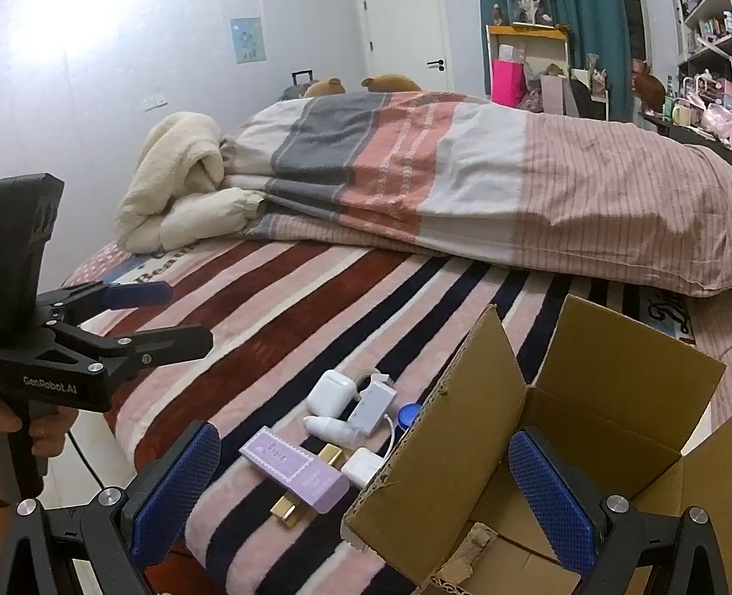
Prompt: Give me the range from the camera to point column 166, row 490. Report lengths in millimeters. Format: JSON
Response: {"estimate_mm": 69}

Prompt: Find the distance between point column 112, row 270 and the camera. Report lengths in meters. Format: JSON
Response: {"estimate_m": 0.720}

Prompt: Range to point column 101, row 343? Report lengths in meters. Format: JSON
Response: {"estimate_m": 0.122}

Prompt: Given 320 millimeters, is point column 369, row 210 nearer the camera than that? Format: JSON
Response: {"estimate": false}

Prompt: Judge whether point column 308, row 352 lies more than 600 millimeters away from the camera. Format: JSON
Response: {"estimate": false}

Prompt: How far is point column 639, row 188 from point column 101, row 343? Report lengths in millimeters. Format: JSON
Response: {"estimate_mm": 595}

